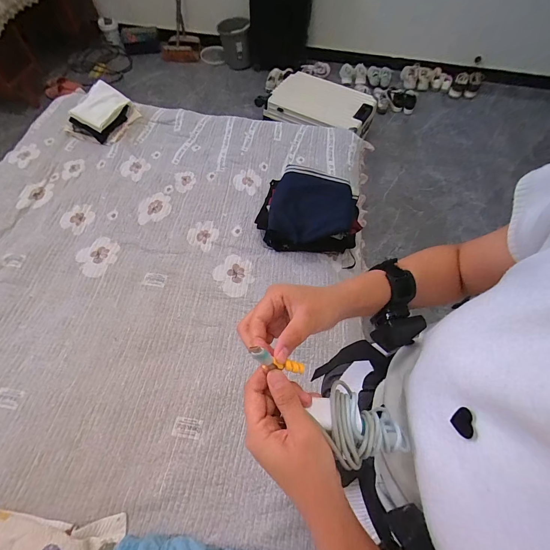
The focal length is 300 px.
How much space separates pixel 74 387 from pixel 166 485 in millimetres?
379

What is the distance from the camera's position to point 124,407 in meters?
0.848

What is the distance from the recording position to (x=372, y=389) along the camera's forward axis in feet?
1.241

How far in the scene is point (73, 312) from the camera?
3.200 feet

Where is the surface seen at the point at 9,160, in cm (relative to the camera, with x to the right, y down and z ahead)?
(-111.0, -48.1, 126.4)

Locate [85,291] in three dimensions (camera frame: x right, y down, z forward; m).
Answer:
(-0.638, 0.055, 1.015)

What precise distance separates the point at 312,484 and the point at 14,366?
1.047 meters

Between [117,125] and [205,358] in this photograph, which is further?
[117,125]

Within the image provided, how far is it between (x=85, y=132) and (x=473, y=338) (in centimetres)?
161.6

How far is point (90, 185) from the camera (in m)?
1.236

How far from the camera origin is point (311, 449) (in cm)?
22.0

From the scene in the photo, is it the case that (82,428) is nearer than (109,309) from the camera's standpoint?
Yes

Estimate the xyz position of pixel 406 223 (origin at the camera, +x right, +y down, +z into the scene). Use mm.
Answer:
(760, -296, 1745)

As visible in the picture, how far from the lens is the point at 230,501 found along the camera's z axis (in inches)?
29.31

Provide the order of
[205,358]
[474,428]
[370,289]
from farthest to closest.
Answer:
[205,358] > [370,289] > [474,428]

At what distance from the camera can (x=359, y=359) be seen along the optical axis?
461 millimetres

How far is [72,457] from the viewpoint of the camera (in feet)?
2.589

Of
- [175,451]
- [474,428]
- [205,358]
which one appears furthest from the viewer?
[205,358]

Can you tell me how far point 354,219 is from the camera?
1.074m

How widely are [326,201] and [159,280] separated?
0.640m

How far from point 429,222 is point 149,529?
185.3 cm

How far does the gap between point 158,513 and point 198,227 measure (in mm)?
873

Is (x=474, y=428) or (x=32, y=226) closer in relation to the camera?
(x=474, y=428)
